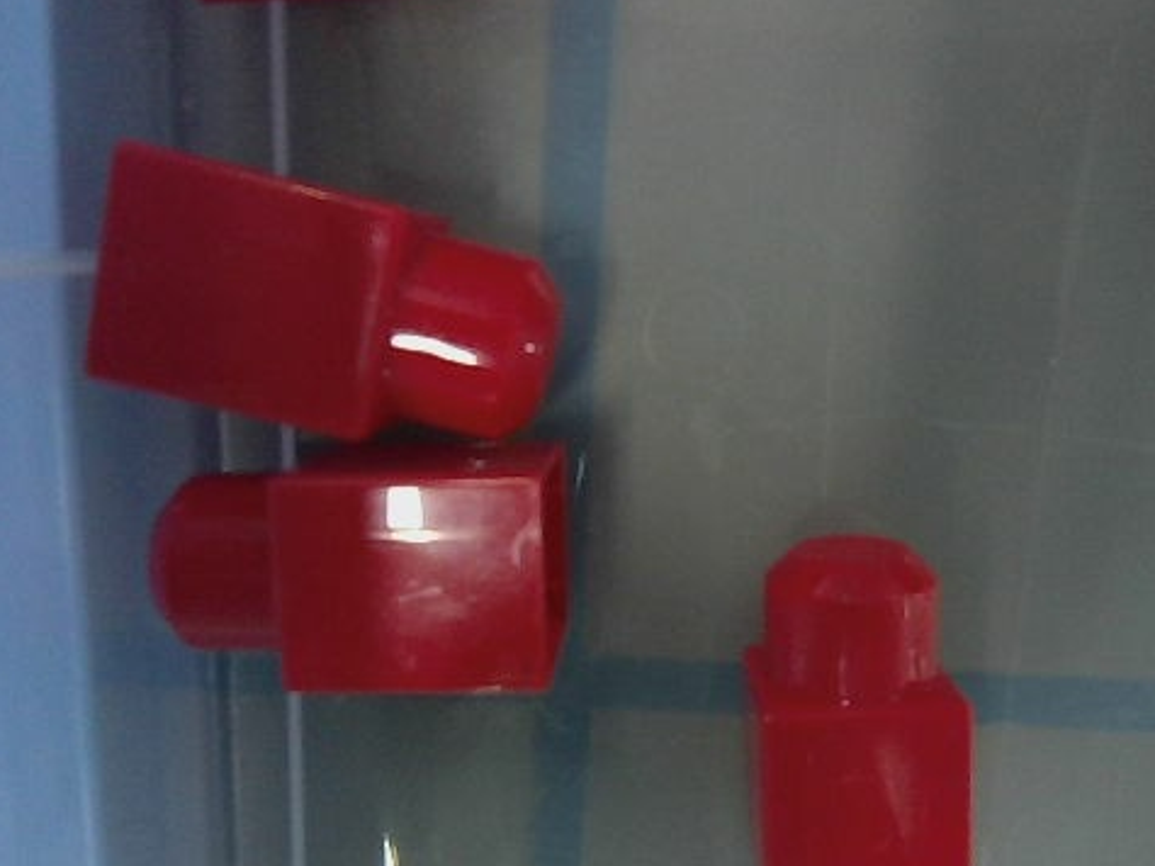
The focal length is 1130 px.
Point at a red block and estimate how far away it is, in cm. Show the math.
Position in the image: (861, 772)
Edge pixels: (757, 745), (970, 730)
Apparent span = sqrt((970 - 757)^2 + (745 - 730)^2) = 214 px
Physical span: about 3.1 cm
Distance = focal length * physical span / apparent span = 1130 * 3.1 / 214 = 16.4 cm
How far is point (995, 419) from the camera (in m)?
0.19
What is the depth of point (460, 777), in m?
0.20
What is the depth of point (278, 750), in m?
0.20
